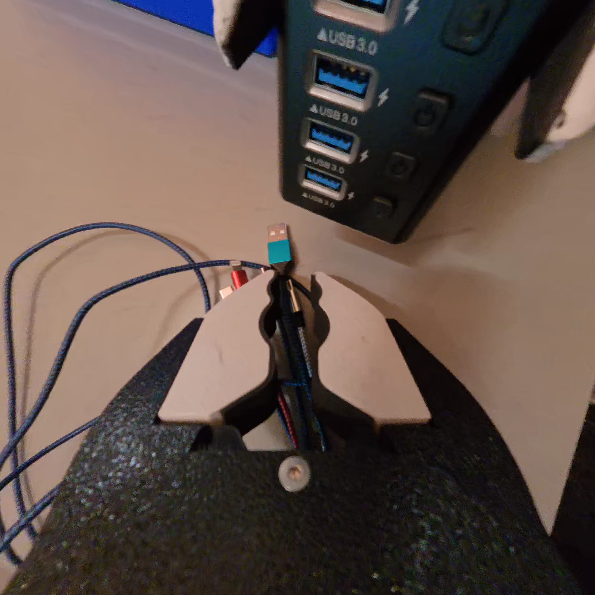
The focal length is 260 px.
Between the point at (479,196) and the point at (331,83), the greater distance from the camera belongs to the point at (479,196).
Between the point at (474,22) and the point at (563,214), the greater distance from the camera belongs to the point at (563,214).
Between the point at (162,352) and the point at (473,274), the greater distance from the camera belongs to the point at (473,274).
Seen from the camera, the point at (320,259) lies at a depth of 160 mm.
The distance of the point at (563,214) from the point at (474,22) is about 159 mm.
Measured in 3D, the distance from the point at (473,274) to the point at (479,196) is 47 mm.
